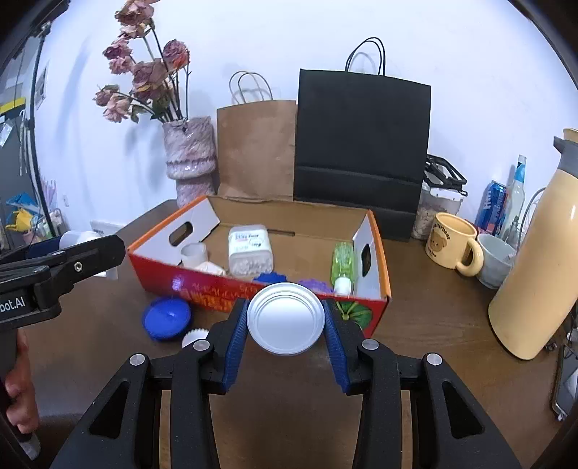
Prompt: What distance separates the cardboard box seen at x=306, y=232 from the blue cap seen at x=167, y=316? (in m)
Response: Roughly 0.28 metres.

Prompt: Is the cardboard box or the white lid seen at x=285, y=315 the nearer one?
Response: The white lid.

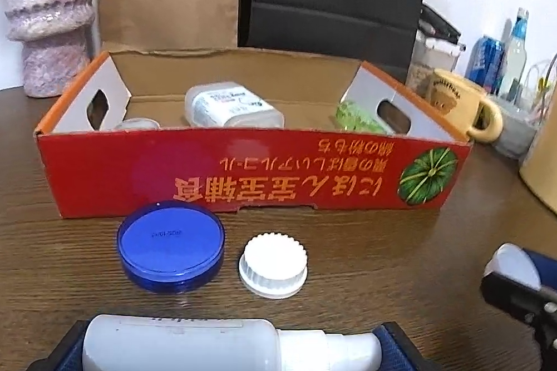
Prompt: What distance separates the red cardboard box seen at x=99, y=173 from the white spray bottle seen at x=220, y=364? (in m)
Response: Roughly 0.16 metres.

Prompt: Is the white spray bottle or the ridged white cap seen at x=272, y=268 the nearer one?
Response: The white spray bottle.

